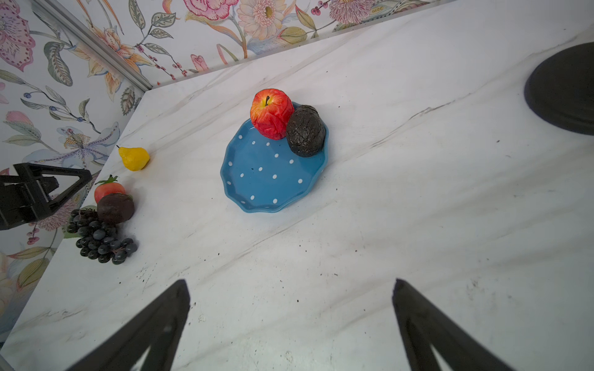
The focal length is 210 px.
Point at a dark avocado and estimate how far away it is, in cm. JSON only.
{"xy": [305, 130], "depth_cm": 28.7}
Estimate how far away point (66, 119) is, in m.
0.57
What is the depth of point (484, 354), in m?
0.06
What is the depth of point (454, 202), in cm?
23.8
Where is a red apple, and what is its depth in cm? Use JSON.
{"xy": [271, 114], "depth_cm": 31.7}
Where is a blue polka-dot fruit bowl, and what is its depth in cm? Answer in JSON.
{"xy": [266, 179], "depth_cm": 34.4}
